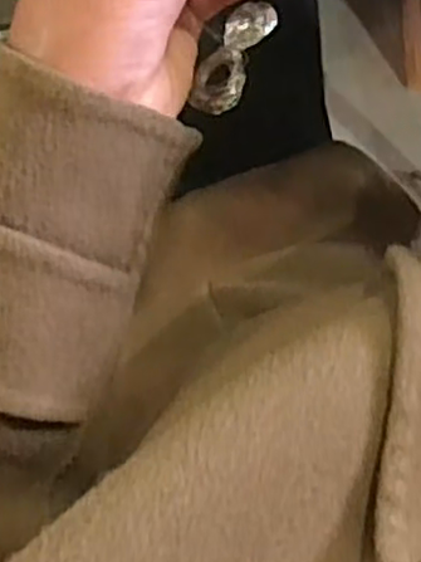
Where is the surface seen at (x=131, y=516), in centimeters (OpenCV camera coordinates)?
(-1.8, 5.3, 20.1)

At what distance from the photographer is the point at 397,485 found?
0.224 m

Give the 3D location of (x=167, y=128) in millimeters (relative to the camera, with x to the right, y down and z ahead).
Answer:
(-14, -50, 267)

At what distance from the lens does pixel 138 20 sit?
0.798ft

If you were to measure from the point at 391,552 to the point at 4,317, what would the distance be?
128 millimetres

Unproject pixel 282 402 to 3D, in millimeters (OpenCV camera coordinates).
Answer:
(19, 32, 226)

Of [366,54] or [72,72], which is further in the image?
[366,54]

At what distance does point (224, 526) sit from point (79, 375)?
0.290ft

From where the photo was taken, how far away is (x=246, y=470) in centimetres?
21.4

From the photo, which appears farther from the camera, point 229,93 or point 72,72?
point 229,93

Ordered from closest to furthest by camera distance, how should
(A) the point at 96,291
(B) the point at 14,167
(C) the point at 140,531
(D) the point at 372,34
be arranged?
(C) the point at 140,531 → (B) the point at 14,167 → (A) the point at 96,291 → (D) the point at 372,34

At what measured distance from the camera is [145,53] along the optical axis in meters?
0.250

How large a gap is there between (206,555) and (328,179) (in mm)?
275

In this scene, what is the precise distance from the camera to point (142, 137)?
259 millimetres

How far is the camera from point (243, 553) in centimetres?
20.9

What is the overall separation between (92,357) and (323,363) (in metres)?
0.083

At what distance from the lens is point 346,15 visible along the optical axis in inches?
39.10

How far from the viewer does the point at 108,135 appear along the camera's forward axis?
9.86 inches

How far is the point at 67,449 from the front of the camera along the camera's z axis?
29.1 cm

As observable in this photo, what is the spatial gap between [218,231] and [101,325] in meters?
0.211

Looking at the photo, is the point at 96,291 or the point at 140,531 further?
the point at 96,291

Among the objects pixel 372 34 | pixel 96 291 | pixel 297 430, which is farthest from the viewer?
pixel 372 34

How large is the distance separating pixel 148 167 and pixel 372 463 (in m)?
0.114
